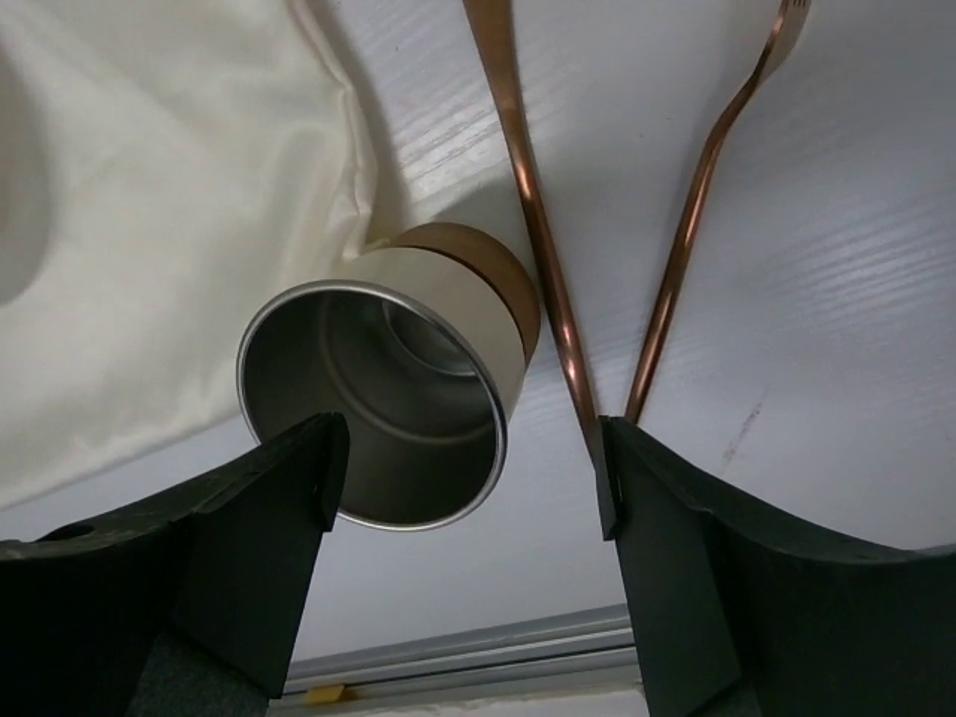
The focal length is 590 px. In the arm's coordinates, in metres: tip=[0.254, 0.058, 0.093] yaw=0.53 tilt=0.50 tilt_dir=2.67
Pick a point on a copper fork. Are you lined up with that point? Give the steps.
Copper fork: pixel (687, 224)
Where the gripper would land: (519, 344)
Gap right in the image ≈ 0.048 m
Gap up in the image ≈ 0.038 m
Image right, in the arm's axes = (cos(yaw), sin(yaw)) = (cos(0.53), sin(0.53)) = (0.863, 0.506)
Image up, in the arm's axes = (-sin(yaw), cos(yaw)) = (-0.506, 0.863)
Move = gap right · image right + gap up · image up = 0.048 · (0.863, 0.506) + 0.038 · (-0.506, 0.863) = (0.022, 0.057) m
Target = tip + move = (0.254, 0.058) + (0.022, 0.057) = (0.276, 0.115) m
Distance to move = √(0.022² + 0.057²) = 0.061 m
Lined up (within 0.02 m)? 0.061 ≥ 0.02, so no
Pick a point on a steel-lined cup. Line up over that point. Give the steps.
Steel-lined cup: pixel (389, 389)
Where the gripper would land: (519, 344)
Gap right in the image ≈ -0.049 m
Gap up in the image ≈ -0.025 m
Image right, in the arm's axes = (cos(yaw), sin(yaw)) = (cos(0.53), sin(0.53)) = (0.863, 0.506)
Image up, in the arm's axes = (-sin(yaw), cos(yaw)) = (-0.506, 0.863)
Move = gap right · image right + gap up · image up = -0.049 · (0.863, 0.506) + (-0.025) · (-0.506, 0.863) = (-0.030, -0.046) m
Target = tip + move = (0.254, 0.058) + (-0.030, -0.046) = (0.224, 0.012) m
Distance to move = √((-0.030)² + (-0.046)²) = 0.055 m
Lined up before moving (within 0.02 m)? 0.055 ≥ 0.02, so no
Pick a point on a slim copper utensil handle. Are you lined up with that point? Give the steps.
Slim copper utensil handle: pixel (531, 196)
Where the gripper would land: (519, 344)
Gap right in the image ≈ -0.003 m
Gap up in the image ≈ 0.044 m
Image right, in the arm's axes = (cos(yaw), sin(yaw)) = (cos(0.53), sin(0.53)) = (0.863, 0.506)
Image up, in the arm's axes = (-sin(yaw), cos(yaw)) = (-0.506, 0.863)
Move = gap right · image right + gap up · image up = -0.003 · (0.863, 0.506) + 0.044 · (-0.506, 0.863) = (-0.025, 0.036) m
Target = tip + move = (0.254, 0.058) + (-0.025, 0.036) = (0.229, 0.094) m
Distance to move = √((-0.025)² + 0.036²) = 0.044 m
Lined up (within 0.02 m)? 0.044 ≥ 0.02, so no
